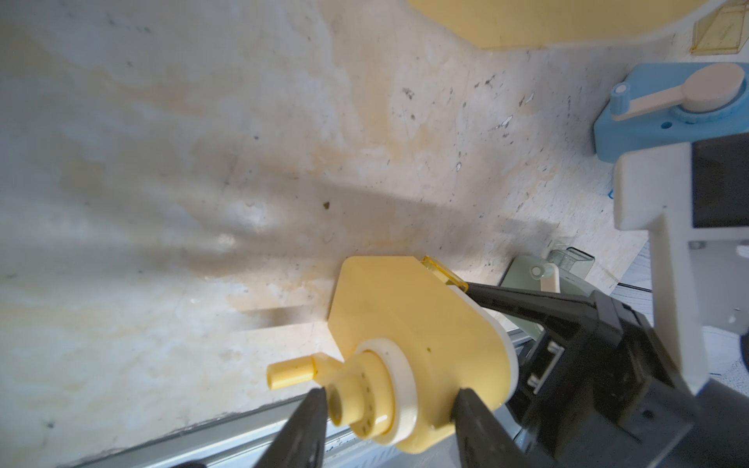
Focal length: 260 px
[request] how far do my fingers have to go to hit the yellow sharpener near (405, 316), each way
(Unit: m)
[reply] Right by 0.011 meters, then up by 0.014 meters, then forward by 0.020 meters.
